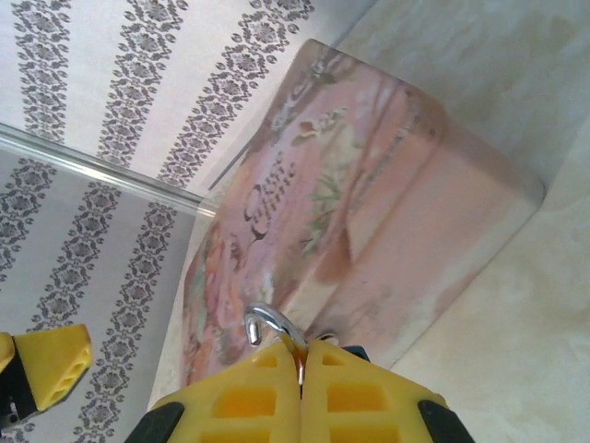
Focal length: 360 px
Q1. How far do you reckon the spot at (x=342, y=227) is from the spot at (x=346, y=259) (inches)?
A1. 0.6 inches

Q2. Is the spot at (x=189, y=62) nearer the camera than the spot at (x=517, y=20), or is it the reverse?
Options: the spot at (x=517, y=20) | the spot at (x=189, y=62)
A2. the spot at (x=517, y=20)

Q3. please estimate depth for the spot at (x=135, y=313)
Options: 14.6 inches | 64.5 inches | 30.7 inches
A3. 30.7 inches

Q4. Give me the depth of the spot at (x=454, y=382).
Options: 13.6 inches | 9.6 inches | 6.8 inches
A4. 6.8 inches

Q5. At what distance from the camera does the spot at (x=537, y=291) appear?
Options: 1.3 inches | 6.0 inches | 2.9 inches
A5. 6.0 inches

Q6. In the actual world, the spot at (x=454, y=382) is how far from the spot at (x=537, y=291)?
Options: 4.6 inches | 1.1 inches | 2.3 inches | 0.6 inches
A6. 2.3 inches

